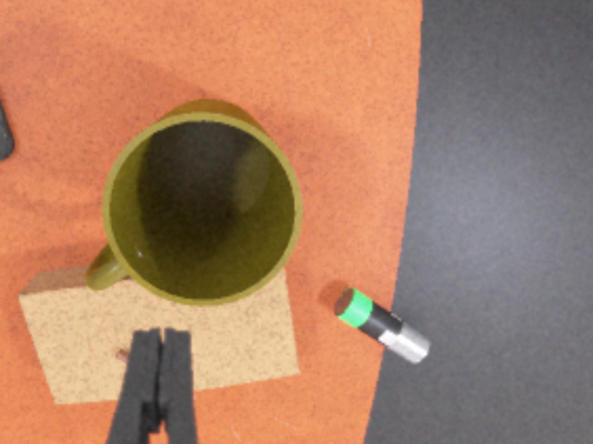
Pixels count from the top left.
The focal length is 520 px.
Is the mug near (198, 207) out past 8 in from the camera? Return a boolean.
true

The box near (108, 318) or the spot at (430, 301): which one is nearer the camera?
box near (108, 318)

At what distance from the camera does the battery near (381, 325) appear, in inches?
12.8

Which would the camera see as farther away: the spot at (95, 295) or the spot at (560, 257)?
spot at (560, 257)

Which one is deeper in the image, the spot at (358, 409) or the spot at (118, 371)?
spot at (358, 409)

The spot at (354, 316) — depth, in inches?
12.7

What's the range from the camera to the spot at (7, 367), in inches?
12.7

